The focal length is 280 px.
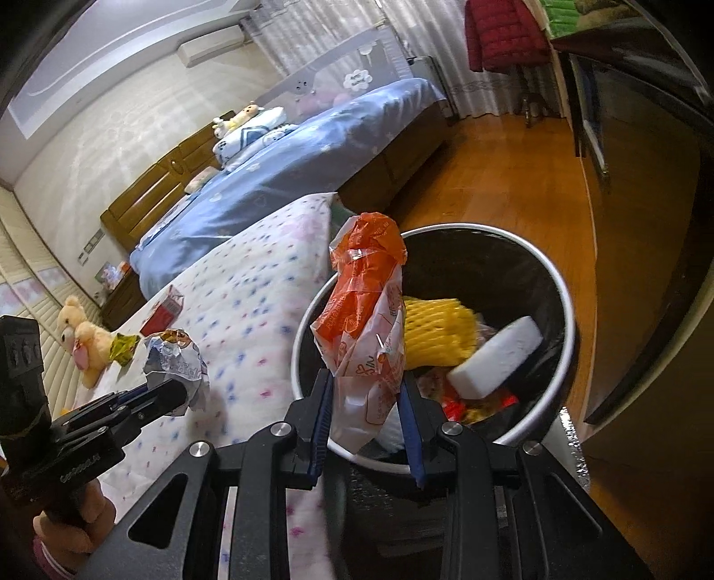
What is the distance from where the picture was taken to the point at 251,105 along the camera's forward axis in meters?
1.45

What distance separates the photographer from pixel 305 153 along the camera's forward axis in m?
0.77

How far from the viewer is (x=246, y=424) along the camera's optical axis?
0.521ft

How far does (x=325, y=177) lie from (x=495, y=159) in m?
0.97

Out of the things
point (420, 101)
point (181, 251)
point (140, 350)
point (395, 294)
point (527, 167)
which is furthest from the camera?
point (420, 101)

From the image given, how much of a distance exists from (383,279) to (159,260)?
0.72 metres

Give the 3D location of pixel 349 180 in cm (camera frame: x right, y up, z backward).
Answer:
(-4.8, 46.6, -94.5)

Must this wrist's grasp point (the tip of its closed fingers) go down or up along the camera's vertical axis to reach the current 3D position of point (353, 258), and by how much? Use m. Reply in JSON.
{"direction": "up", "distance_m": 0.061}

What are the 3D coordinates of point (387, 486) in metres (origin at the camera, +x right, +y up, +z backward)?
(0.015, -0.109, -0.142)

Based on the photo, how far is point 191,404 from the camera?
167mm

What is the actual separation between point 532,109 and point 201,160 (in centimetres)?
290.6

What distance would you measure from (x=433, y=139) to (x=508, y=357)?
155.0cm

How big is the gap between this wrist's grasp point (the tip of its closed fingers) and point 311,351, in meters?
0.10

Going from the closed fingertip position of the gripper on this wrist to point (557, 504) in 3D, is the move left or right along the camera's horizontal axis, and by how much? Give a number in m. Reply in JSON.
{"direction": "right", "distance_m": 0.050}

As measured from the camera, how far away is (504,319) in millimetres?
239

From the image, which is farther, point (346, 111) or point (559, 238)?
point (346, 111)

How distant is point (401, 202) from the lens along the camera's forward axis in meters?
1.23

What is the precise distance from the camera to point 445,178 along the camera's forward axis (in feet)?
4.04

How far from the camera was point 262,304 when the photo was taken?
0.24 m

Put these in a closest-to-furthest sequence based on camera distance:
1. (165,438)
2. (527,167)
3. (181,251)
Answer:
1. (165,438)
2. (181,251)
3. (527,167)

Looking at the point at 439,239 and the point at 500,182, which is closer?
the point at 439,239

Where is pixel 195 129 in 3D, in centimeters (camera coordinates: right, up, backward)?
(-166.7, 177.3, -194.0)

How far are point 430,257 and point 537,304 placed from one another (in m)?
0.11

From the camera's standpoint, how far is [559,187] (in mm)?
857

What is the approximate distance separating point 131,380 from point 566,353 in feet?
1.67

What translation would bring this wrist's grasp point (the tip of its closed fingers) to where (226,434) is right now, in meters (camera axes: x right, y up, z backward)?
(-0.095, -0.051, -0.030)

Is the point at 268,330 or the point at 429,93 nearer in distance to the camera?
the point at 268,330
